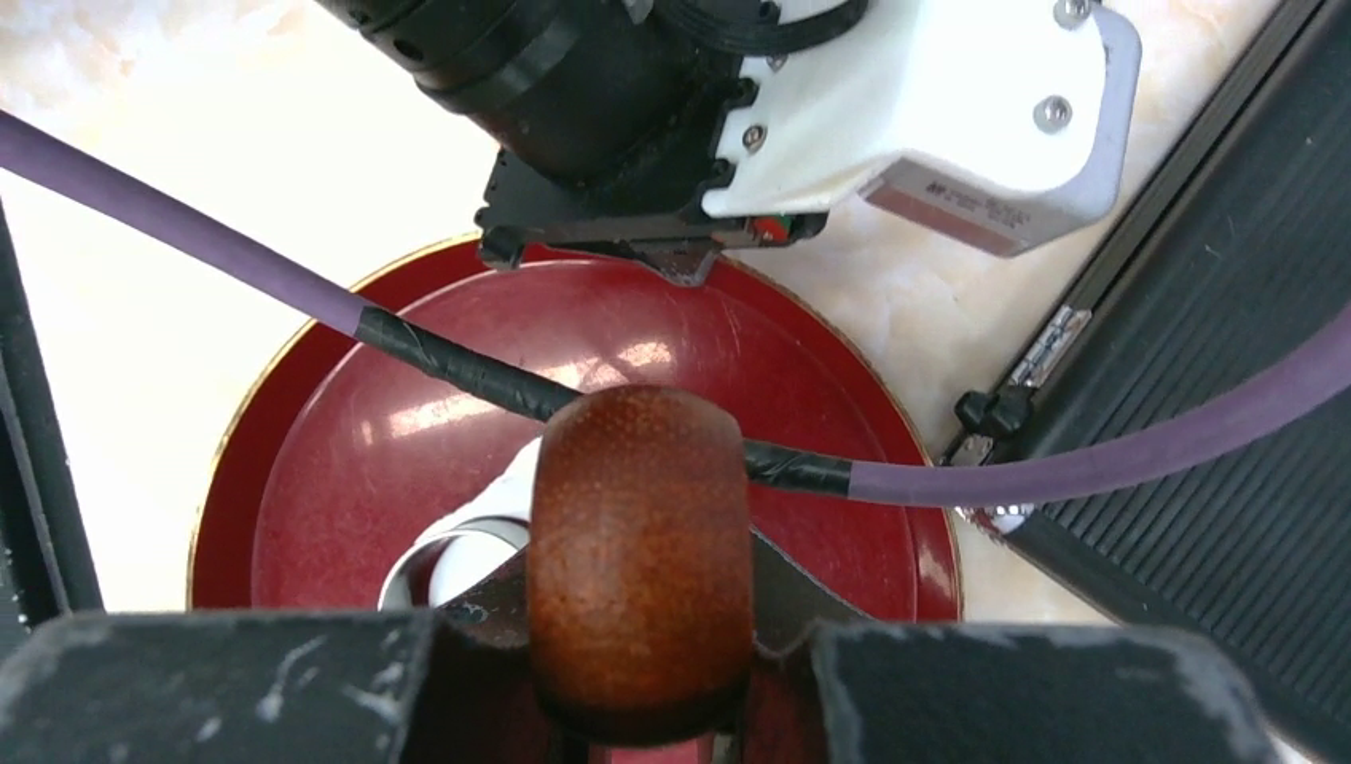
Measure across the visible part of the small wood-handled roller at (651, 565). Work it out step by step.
Real span ≈ 2.2 cm
Edge pixels: (527, 568), (750, 564)
Span in the image = √((750 − 527)² + (568 − 564)²) = 223 px
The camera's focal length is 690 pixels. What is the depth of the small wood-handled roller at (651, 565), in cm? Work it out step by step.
Depth = focal length × real span ÷ span in the image = 690 × 2.2 ÷ 223 = 6.8 cm
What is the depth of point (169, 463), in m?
0.298
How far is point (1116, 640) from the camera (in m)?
0.034
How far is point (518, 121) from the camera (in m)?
0.146
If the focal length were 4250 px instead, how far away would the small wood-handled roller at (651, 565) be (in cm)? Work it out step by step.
Depth = focal length × real span ÷ span in the image = 4250 × 2.2 ÷ 223 = 41.9 cm
